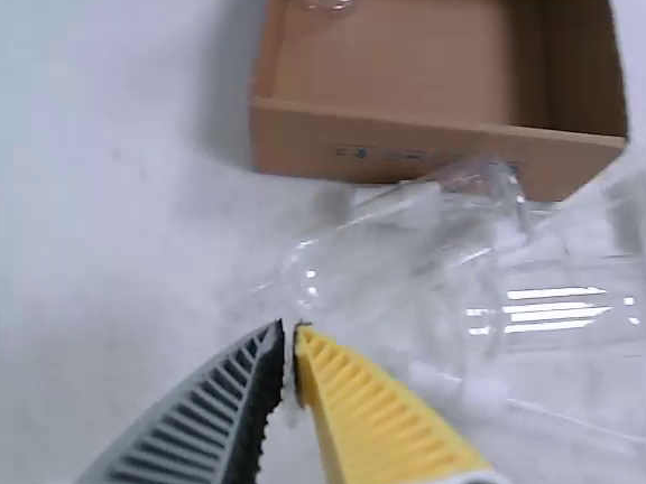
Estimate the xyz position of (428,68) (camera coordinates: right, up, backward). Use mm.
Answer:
(57, 92, -271)

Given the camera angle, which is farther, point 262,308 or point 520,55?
point 520,55

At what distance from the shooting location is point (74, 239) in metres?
0.224

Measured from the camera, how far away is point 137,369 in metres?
0.206

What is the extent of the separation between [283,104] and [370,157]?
48 mm

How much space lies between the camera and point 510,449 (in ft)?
0.679

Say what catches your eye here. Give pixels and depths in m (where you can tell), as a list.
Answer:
- box [431,159]: 0.220 m
- topless clear bottle [408,250]

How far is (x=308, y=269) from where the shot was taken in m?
0.227

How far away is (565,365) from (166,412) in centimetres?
18.8

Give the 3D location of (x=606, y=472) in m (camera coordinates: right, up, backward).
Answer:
(0.115, -0.094, -0.207)

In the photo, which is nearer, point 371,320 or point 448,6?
point 371,320

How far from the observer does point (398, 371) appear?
21.4cm

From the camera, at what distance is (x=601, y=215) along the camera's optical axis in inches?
9.78

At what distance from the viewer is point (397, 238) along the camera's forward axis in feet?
0.776

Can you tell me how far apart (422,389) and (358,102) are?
0.143 m

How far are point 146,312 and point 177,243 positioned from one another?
33 millimetres

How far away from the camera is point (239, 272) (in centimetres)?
22.4

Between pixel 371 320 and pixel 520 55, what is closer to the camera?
pixel 371 320
